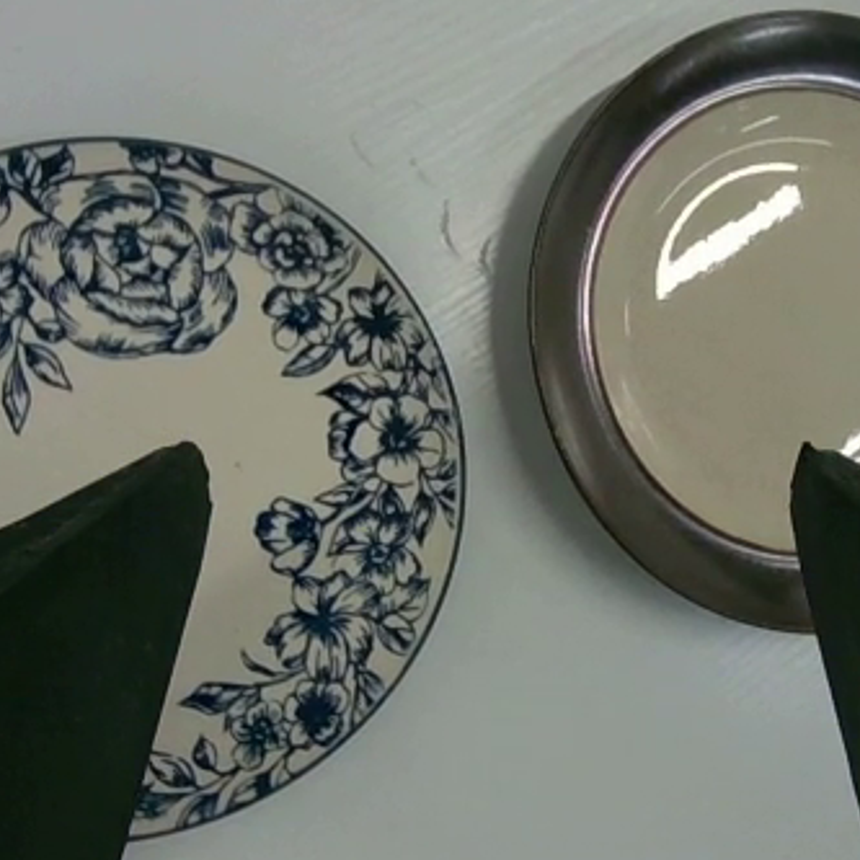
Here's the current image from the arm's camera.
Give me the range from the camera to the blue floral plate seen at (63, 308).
Approximately 32cm.

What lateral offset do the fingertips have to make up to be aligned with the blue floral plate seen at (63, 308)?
14cm to the left.

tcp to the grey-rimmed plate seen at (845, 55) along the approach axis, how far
Approximately 24cm.

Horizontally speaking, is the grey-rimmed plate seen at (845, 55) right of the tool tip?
Yes.

